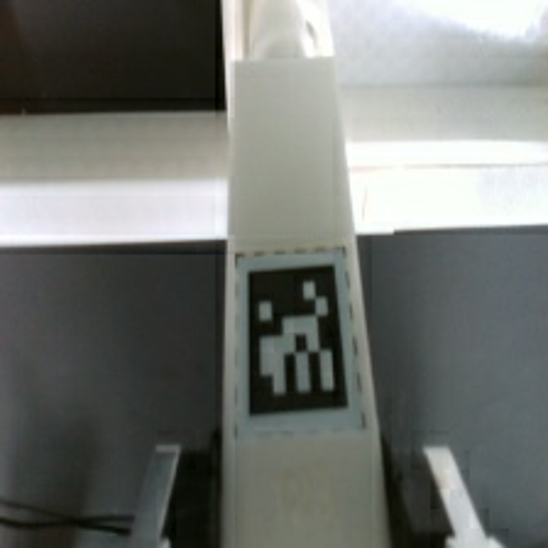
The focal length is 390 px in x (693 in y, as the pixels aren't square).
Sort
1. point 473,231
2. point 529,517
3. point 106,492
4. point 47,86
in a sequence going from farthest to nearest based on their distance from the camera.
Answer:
1. point 529,517
2. point 106,492
3. point 473,231
4. point 47,86

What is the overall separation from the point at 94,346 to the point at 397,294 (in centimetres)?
20.1

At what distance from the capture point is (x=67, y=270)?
0.233 metres

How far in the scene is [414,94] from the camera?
0.602 feet

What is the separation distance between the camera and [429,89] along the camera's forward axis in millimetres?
185

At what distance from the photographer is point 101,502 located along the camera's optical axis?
0.345m

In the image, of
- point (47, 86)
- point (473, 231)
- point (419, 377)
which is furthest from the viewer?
point (419, 377)

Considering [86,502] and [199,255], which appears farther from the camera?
[86,502]

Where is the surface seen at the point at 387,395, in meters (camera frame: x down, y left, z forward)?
(0.053, -0.083, 0.291)

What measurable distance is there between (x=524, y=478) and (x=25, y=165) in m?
0.405

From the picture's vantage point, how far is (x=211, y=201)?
0.174 metres

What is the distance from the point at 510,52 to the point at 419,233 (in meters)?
0.069

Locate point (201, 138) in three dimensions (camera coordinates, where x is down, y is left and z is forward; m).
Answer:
(-0.035, 0.036, 0.182)

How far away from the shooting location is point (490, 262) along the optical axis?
0.782 feet

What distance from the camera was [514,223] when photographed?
0.615 ft

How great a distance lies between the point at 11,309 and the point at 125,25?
5.77 inches

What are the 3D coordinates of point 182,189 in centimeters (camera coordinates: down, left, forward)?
(-2.0, 4.2, 17.1)

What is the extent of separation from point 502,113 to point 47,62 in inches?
8.22

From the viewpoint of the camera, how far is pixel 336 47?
17.5 centimetres

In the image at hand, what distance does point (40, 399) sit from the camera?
0.929 ft

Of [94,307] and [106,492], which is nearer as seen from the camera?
[94,307]

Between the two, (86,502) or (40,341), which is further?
(86,502)

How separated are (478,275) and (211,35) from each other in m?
0.180
